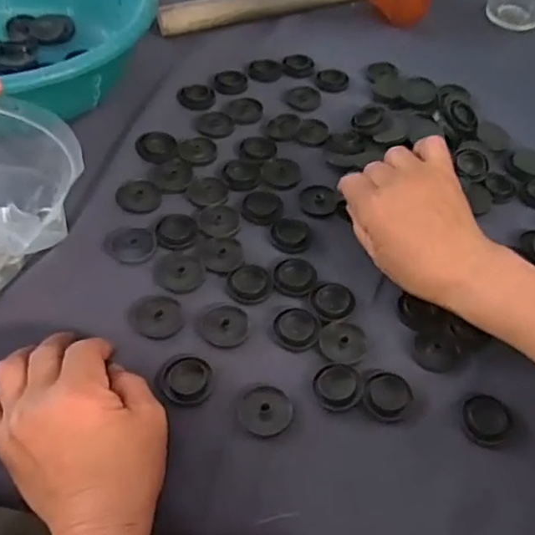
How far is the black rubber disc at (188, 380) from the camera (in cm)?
39.1
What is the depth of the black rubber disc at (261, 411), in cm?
38.5
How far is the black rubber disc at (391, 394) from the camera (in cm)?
39.4
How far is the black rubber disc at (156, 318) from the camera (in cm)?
41.7
